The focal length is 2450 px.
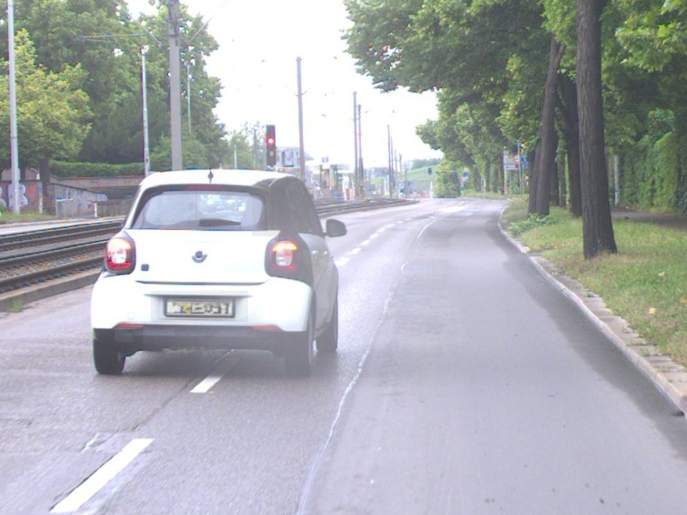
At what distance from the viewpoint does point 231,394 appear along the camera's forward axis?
17.0 m

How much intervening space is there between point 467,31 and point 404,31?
168 cm

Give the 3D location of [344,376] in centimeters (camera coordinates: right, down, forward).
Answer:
(1, 90, 1856)

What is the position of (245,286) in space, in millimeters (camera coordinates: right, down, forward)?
(-686, 199, 17275)

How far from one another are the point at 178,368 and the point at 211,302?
6.10ft

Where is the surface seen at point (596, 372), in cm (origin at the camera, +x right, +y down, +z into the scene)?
(192, 87, 1851)

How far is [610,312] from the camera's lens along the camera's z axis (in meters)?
25.3

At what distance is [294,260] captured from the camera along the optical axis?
17405 millimetres

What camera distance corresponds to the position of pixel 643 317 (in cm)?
2363

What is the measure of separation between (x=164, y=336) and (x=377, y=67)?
2096 inches

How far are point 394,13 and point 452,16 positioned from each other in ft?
10.8

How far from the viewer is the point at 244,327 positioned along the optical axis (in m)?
17.2

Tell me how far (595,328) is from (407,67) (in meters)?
44.2

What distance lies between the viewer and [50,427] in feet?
49.2

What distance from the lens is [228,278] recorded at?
17.3 meters

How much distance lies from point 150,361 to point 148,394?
28 centimetres

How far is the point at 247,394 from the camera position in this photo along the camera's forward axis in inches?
670

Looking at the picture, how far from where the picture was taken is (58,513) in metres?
11.3
